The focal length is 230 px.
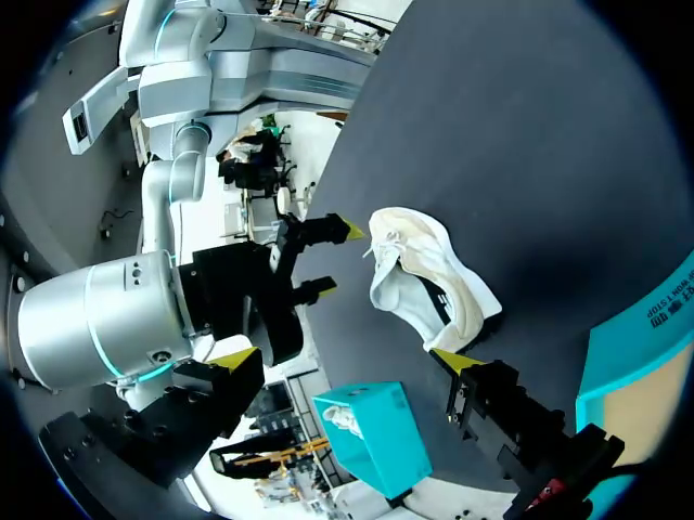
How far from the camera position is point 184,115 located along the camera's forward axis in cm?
42.9

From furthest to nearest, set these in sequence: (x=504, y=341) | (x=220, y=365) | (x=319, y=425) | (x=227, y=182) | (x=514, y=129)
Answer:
(x=227, y=182)
(x=319, y=425)
(x=504, y=341)
(x=514, y=129)
(x=220, y=365)

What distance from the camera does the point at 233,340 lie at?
2808 mm

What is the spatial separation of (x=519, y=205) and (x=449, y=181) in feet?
0.408

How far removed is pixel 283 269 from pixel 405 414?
0.472 metres

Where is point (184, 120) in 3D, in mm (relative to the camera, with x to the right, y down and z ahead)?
(-508, -461, 483)

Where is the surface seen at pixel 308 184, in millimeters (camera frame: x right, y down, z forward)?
(-482, -1073, 2877)

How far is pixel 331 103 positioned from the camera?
0.759 m

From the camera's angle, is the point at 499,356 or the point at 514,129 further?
the point at 499,356

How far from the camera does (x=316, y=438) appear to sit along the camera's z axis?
100.89 inches

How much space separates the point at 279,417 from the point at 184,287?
2.812 metres

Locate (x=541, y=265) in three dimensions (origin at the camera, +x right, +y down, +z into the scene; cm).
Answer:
(24.4, 0.0, 20.7)

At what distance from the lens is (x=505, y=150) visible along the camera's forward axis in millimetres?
220

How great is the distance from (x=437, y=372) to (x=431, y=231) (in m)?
0.269

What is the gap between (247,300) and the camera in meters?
0.161

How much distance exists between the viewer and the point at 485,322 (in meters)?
0.290

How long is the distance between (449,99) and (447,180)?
0.144 m

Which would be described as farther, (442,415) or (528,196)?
(442,415)

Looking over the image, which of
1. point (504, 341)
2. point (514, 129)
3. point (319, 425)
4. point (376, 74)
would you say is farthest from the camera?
point (319, 425)

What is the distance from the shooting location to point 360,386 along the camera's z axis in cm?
62.8

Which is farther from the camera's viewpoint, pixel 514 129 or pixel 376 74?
pixel 376 74

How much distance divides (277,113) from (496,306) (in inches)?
216.27

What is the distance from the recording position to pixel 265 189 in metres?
3.387
